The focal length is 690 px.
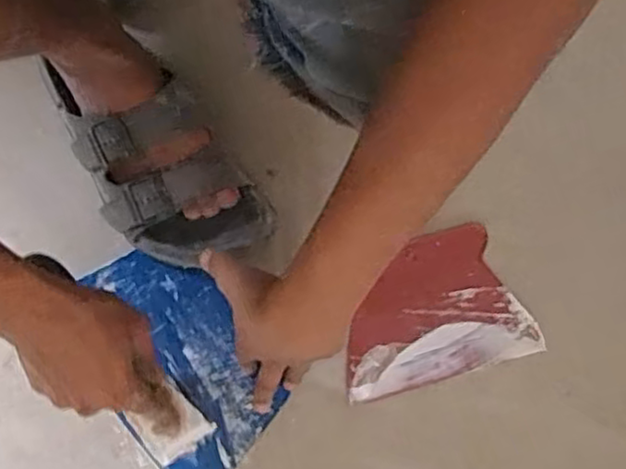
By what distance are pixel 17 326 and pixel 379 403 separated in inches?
11.49

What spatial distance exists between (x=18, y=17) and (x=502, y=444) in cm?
47.4

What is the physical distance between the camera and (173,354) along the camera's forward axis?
57.7 cm

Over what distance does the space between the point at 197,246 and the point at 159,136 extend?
9.5cm

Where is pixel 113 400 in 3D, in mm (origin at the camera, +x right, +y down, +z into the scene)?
(-137, 114, 471)

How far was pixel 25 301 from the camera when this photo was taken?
1.443ft

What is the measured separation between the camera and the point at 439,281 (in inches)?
22.80

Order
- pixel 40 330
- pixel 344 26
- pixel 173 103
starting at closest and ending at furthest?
1. pixel 344 26
2. pixel 40 330
3. pixel 173 103

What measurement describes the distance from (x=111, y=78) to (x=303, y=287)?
0.864ft

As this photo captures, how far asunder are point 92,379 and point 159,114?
0.21m

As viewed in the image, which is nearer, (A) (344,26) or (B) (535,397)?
(A) (344,26)

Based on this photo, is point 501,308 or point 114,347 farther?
point 501,308

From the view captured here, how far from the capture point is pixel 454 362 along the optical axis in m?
0.58

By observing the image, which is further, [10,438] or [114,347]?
[10,438]

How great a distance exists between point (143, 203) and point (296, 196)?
0.429 ft

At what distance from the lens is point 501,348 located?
23.02 inches

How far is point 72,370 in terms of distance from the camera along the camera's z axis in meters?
0.46

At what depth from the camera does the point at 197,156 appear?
22.53 inches

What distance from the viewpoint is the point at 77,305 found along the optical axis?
45.1 cm

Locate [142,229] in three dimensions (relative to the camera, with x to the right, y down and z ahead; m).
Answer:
(-0.140, -0.004, 0.565)

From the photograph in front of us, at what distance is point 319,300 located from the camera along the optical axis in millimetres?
386

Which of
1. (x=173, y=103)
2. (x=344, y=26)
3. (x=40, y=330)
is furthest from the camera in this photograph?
(x=173, y=103)

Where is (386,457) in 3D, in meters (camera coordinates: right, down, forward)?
(0.061, 0.184, 0.566)
